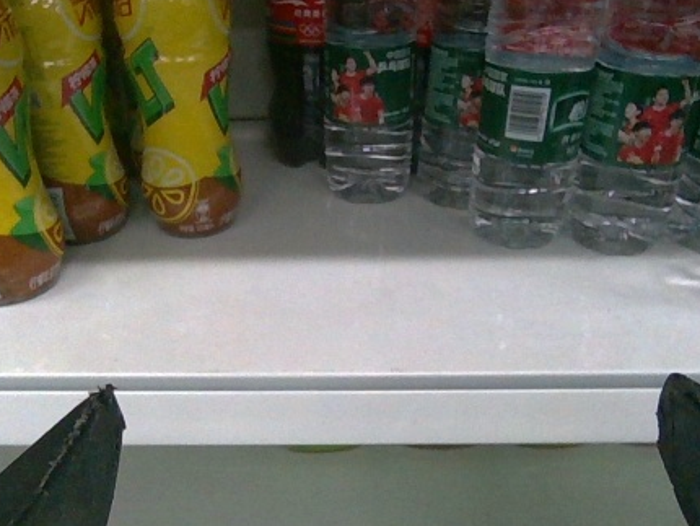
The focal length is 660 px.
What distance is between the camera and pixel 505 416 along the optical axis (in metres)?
0.325

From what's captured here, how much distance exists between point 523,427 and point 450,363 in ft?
0.158

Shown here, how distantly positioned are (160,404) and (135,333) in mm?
49

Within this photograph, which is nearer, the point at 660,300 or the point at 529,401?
the point at 529,401

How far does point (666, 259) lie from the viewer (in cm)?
42.3

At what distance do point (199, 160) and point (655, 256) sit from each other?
0.974 ft

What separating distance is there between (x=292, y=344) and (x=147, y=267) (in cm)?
12.1

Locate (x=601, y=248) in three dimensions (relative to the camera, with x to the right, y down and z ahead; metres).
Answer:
(0.162, -0.009, 0.427)

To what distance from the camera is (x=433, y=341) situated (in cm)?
34.7

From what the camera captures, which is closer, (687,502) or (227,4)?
(687,502)

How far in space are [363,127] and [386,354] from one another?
0.187 metres

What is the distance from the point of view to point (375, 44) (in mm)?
430

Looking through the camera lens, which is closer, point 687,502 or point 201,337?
point 687,502

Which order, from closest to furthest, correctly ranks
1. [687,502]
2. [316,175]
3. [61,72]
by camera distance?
[687,502] → [61,72] → [316,175]

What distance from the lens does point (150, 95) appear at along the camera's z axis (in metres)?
0.385

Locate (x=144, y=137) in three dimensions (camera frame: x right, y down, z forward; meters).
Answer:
(-0.131, -0.080, 0.410)

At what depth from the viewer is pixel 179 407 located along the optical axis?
1.039ft

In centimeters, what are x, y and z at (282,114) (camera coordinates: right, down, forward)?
(-5.5, -12.0, 53.0)

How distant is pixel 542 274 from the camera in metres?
0.406

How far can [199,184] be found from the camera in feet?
1.362

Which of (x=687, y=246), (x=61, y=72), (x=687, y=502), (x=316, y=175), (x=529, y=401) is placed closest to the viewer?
(x=687, y=502)

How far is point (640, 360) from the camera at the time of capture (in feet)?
1.096

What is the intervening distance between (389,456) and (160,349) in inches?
12.78
